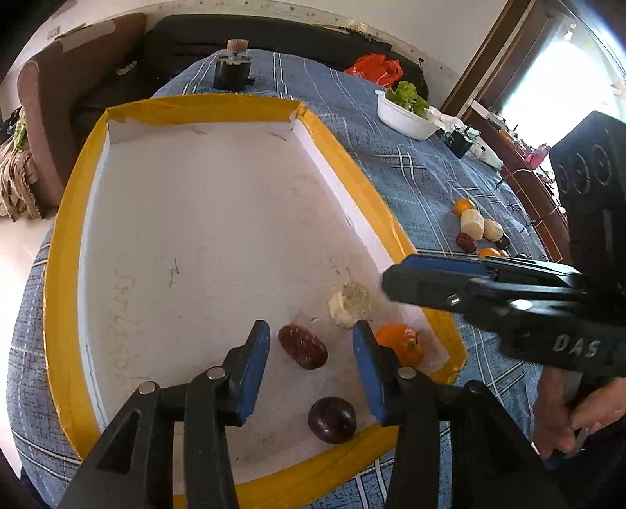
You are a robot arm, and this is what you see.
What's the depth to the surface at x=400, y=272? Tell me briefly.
It's about 0.112 m away.
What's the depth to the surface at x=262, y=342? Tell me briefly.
It's about 0.105 m away.
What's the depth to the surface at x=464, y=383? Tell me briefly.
It's about 0.166 m away.
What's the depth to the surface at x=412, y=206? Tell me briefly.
It's about 0.271 m away.
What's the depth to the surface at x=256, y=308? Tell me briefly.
It's about 0.148 m away.
